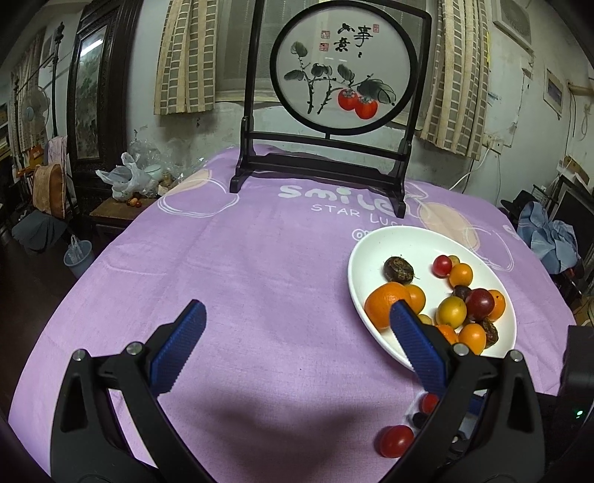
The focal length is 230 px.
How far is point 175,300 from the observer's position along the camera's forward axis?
8.35 inches

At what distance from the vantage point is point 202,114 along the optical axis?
99.3 centimetres

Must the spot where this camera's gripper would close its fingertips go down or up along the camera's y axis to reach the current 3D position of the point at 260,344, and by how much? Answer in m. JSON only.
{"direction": "down", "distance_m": 0.066}

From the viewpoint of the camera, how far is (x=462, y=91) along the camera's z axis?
1.993 feet

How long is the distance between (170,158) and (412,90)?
1235 millimetres

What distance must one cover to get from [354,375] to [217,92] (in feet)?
4.106

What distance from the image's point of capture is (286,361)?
0.182 m

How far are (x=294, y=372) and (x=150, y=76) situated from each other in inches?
58.63

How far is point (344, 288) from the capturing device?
0.858 ft

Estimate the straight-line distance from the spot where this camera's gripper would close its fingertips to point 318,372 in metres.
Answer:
0.100

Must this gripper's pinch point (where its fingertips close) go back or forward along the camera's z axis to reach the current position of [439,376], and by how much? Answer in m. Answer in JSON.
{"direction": "back", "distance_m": 0.074}

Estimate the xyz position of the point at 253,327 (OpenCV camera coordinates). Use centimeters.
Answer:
(-4.2, 8.9, 20.6)

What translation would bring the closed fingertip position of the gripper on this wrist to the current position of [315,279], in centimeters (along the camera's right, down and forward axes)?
(2.3, 1.7, 13.9)

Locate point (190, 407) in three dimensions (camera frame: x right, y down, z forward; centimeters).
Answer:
(-8.7, 14.0, 13.1)

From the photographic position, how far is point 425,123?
80.3 cm

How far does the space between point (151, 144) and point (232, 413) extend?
1413 millimetres

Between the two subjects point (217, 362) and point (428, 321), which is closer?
point (217, 362)

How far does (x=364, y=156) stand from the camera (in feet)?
3.427

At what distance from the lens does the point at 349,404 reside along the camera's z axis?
0.151 m

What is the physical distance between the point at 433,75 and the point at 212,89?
1.000 meters

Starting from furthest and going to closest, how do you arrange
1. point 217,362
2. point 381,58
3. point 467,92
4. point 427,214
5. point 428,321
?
point 467,92 > point 427,214 > point 381,58 > point 428,321 > point 217,362

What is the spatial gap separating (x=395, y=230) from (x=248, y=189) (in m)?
0.283

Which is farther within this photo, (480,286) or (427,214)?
(427,214)

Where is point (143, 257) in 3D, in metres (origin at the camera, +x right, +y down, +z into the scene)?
(-0.198, 0.028, 0.247)

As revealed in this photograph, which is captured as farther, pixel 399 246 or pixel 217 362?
pixel 399 246

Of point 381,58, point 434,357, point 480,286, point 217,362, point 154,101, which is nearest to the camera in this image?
point 434,357

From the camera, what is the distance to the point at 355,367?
181 mm
